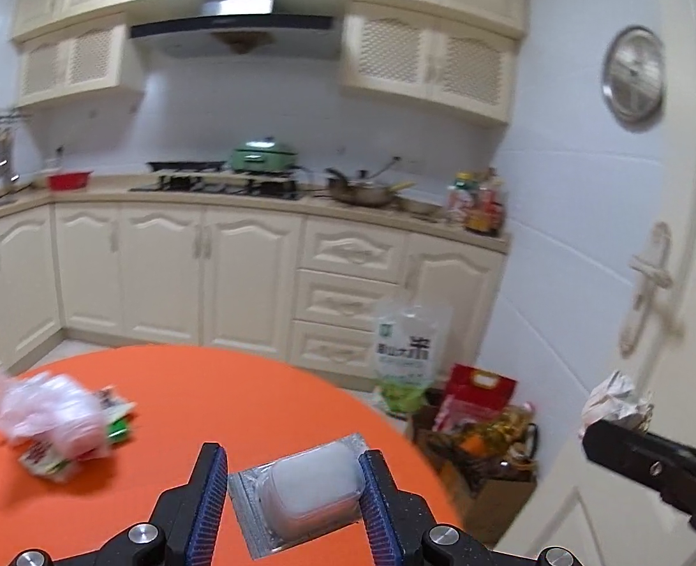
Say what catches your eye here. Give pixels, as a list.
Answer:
- clear plastic blister pack (307, 496)
- paper ball (615, 401)
- white door (671, 295)

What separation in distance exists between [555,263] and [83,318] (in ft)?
6.912

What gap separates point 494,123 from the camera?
73.95 inches

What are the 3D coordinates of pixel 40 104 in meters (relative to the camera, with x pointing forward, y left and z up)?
(1.760, 1.739, 1.200)

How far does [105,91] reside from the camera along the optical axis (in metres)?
1.795

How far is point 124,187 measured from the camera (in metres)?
1.734

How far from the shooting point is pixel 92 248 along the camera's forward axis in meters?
1.685

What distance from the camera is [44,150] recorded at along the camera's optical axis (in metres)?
2.026

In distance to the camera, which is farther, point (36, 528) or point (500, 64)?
point (500, 64)

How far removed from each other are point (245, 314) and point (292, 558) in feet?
5.228

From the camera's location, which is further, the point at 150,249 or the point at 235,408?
the point at 150,249

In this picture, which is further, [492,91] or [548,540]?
[492,91]

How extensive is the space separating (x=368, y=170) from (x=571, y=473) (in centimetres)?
181.5

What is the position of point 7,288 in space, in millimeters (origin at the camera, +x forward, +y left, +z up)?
(1340, 1472, 58)

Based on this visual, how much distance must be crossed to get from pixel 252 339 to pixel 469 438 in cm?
108.0

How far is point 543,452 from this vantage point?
101.0cm

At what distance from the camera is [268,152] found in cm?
171.0

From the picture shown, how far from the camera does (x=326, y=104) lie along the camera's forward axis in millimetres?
2074
